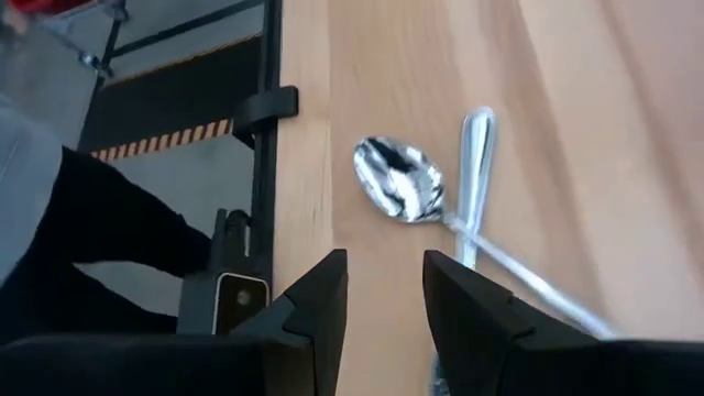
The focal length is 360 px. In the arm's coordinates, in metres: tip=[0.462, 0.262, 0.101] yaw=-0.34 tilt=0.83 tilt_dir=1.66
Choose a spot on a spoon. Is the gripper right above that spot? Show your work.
Spoon: at (398, 180)
Spot straight below the gripper: (448, 295)
Error right in the image ~ -0.019 m
Error up in the image ~ 0.062 m
Image right, in the arm's axes = (cos(yaw), sin(yaw)) = (cos(-0.34), sin(-0.34)) = (0.943, -0.333)
Image up, in the arm's axes = (-sin(yaw), cos(yaw)) = (0.333, 0.943)
Move = error right * image right + error up * image up = -0.019 * (0.943, -0.333) + 0.062 * (0.333, 0.943) = (0.003, 0.065) m
New position = tip + move = (0.462, 0.262) + (0.003, 0.065) = (0.465, 0.327) m
Distance to move = sqrt(0.003**2 + 0.065**2) = 0.065 m
Lined up (within 0.02 m)? 0.065 >= 0.02, so no
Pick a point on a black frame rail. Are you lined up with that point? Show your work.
Black frame rail: at (270, 121)
Spot straight below the gripper: (448, 295)
Error right in the image ~ -0.123 m
Error up in the image ~ 0.135 m
Image right, in the arm's axes = (cos(yaw), sin(yaw)) = (cos(-0.34), sin(-0.34)) = (0.943, -0.333)
Image up, in the arm's axes = (-sin(yaw), cos(yaw)) = (0.333, 0.943)
Move = error right * image right + error up * image up = -0.123 * (0.943, -0.333) + 0.135 * (0.333, 0.943) = (-0.071, 0.168) m
New position = tip + move = (0.462, 0.262) + (-0.071, 0.168) = (0.391, 0.430) m
Distance to move = sqrt((-0.071)**2 + 0.168**2) = 0.182 m
Lined up (within 0.02 m)? 0.182 >= 0.02, so no
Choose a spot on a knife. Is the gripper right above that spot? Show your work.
Knife: at (473, 175)
Spot straight below the gripper: (448, 295)
Error right in the image ~ 0.021 m
Error up in the image ~ 0.066 m
Image right, in the arm's axes = (cos(yaw), sin(yaw)) = (cos(-0.34), sin(-0.34)) = (0.943, -0.333)
Image up, in the arm's axes = (-sin(yaw), cos(yaw)) = (0.333, 0.943)
Move = error right * image right + error up * image up = 0.021 * (0.943, -0.333) + 0.066 * (0.333, 0.943) = (0.042, 0.055) m
New position = tip + move = (0.462, 0.262) + (0.042, 0.055) = (0.504, 0.317) m
Distance to move = sqrt(0.042**2 + 0.055**2) = 0.069 m
Lined up (within 0.02 m)? 0.069 >= 0.02, so no
